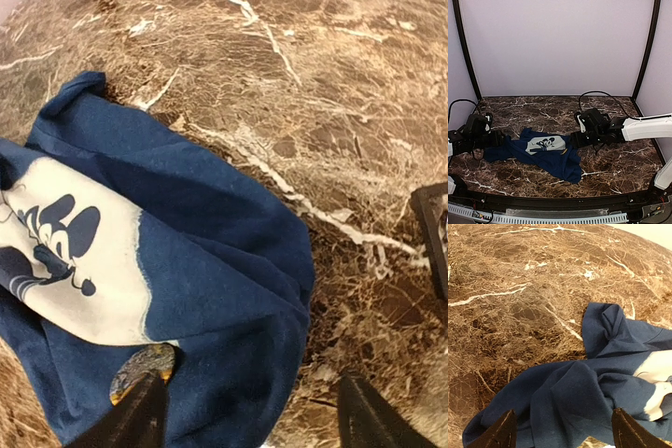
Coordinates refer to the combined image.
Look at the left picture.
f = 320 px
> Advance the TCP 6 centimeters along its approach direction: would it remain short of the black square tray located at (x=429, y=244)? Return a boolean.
True
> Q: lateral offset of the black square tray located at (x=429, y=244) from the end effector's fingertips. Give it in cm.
The TCP must translate sideways to align with the black square tray located at (x=429, y=244), by 10.5 centimeters to the right.
